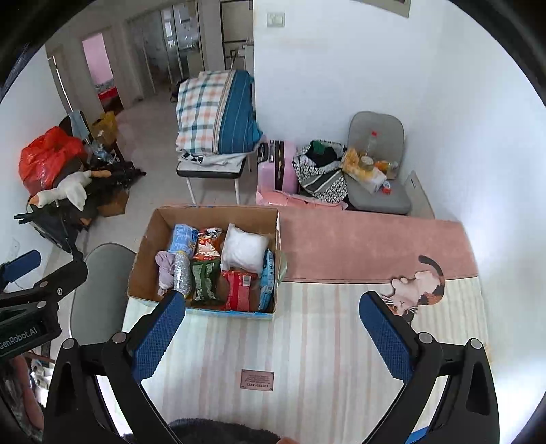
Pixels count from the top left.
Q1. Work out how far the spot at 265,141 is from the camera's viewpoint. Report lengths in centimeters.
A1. Close to 123.0 cm.

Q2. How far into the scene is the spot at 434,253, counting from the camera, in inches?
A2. It's about 21.6 in away.

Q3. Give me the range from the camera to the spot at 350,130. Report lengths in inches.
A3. I'd say 42.7 in.

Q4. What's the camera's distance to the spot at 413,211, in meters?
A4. Approximately 1.014 m.

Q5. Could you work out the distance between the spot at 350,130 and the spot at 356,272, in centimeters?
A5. It comes to 93.4 cm.

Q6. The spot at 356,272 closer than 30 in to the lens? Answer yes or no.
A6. Yes

